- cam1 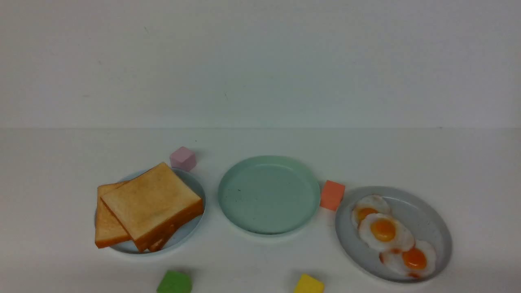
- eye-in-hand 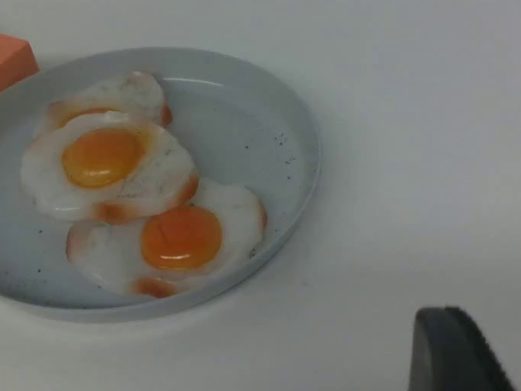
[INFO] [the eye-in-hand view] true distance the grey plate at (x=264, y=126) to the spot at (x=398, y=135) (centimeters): 7.0
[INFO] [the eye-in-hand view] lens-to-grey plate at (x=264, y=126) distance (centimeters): 37.0
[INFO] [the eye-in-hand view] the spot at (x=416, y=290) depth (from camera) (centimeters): 29.0
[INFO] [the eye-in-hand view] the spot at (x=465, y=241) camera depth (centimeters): 30.8
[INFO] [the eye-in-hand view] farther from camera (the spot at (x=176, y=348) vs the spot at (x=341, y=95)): spot at (x=341, y=95)
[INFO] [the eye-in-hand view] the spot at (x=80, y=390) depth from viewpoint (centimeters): 26.3
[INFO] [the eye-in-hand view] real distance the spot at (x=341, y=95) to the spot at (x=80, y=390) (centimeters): 21.6
